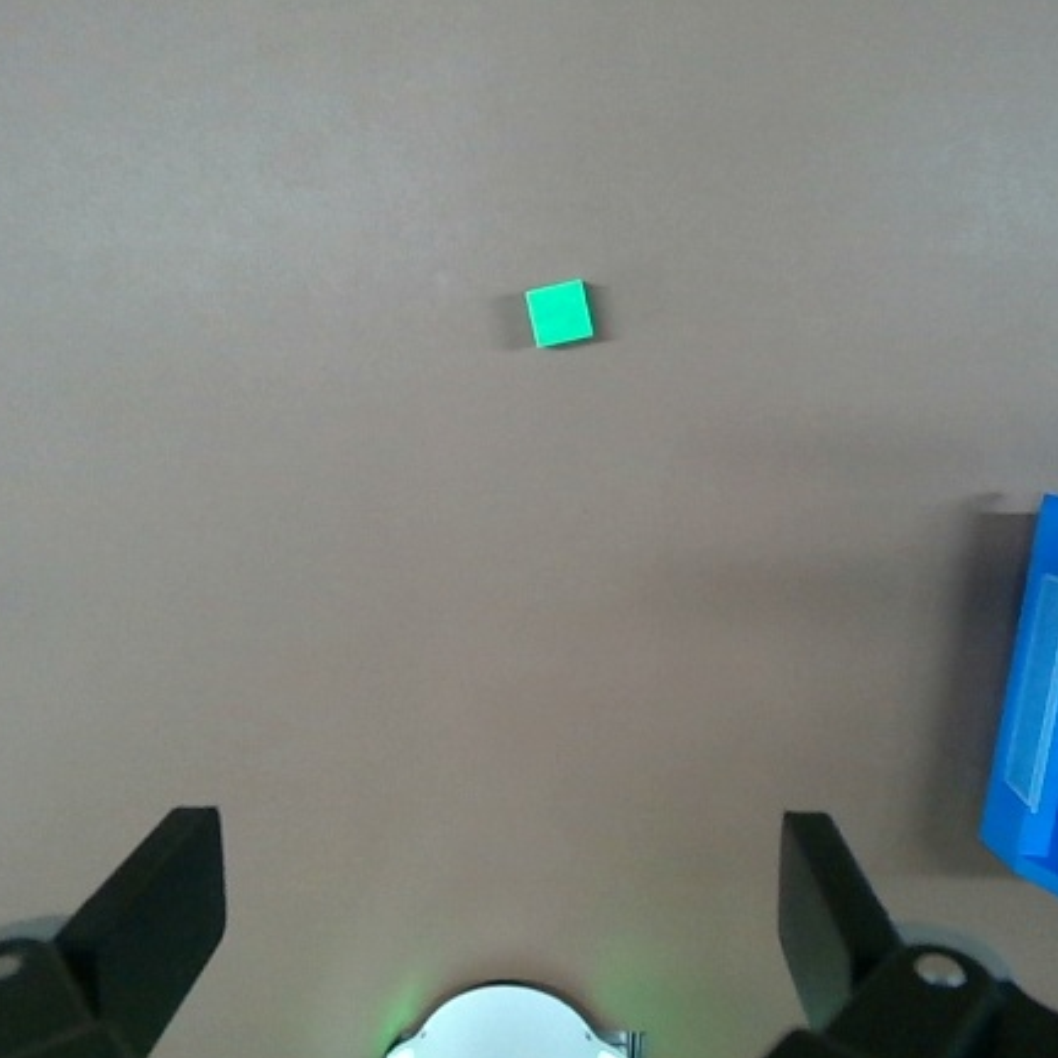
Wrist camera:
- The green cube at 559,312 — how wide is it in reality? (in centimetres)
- My estimate is 3.7 cm.
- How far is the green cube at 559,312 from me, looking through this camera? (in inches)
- Roughly 22.7 in from the viewpoint.
